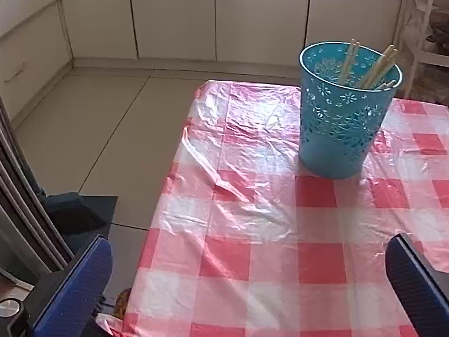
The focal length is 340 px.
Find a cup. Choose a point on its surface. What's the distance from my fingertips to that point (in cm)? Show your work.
Where the fingertips would meet: at (246, 230), depth ≈ 13.1 cm
Cup: at (346, 113), depth ≈ 39.4 cm
Ahead = object depth - fingertip depth = 39.4 - 13.1 = 26.3 cm
Right of the fingertips ≈ 11.9 cm
Down from the fingertips ≈ -6.8 cm
Distance = √(ahead² + right² + down²) = √(26.3² + 11.9² + (-6.8)²) = 29.7 cm
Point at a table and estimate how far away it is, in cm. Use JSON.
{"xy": [304, 269], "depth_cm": 36.5}
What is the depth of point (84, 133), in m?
1.200
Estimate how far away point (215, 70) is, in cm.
149.2
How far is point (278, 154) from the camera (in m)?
0.511
